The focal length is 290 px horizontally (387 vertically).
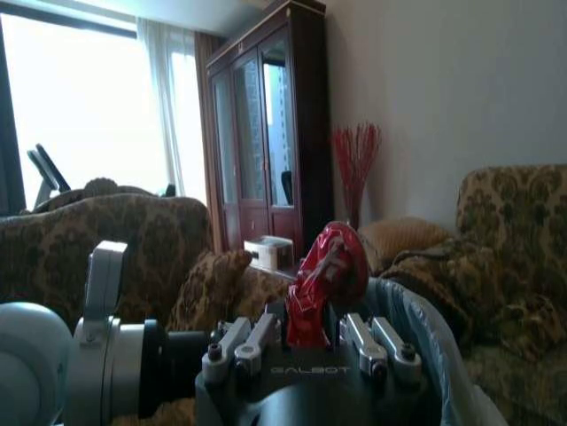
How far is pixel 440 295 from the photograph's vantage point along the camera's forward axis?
45.75 inches

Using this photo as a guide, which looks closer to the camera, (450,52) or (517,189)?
(517,189)

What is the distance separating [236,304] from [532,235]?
4.524 feet

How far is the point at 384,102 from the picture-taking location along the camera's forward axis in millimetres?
2220

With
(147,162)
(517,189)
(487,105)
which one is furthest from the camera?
(147,162)

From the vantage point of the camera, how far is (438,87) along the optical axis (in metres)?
1.909

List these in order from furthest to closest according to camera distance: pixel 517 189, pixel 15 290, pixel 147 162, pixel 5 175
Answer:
pixel 147 162 > pixel 5 175 > pixel 517 189 > pixel 15 290

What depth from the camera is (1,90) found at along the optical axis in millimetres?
2694

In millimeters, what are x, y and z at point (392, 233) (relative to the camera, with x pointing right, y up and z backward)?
(654, -68, -1769)

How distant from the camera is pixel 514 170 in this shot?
142.1 centimetres

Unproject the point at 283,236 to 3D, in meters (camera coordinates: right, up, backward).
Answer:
(-0.032, -0.122, -2.680)

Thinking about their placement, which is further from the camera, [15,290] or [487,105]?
[487,105]

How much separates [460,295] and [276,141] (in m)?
1.824

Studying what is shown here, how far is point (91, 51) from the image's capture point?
3.176 metres

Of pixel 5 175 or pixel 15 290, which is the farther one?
pixel 5 175

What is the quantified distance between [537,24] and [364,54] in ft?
3.557

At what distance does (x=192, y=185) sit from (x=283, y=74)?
76.22 inches

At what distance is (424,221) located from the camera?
73.00 inches

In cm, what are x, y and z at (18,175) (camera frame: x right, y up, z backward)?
(-261.2, 31.9, -278.2)

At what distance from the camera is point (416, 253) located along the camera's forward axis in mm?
1427

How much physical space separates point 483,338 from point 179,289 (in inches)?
54.14

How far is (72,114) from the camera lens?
3089 millimetres

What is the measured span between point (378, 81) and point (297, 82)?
2.117ft
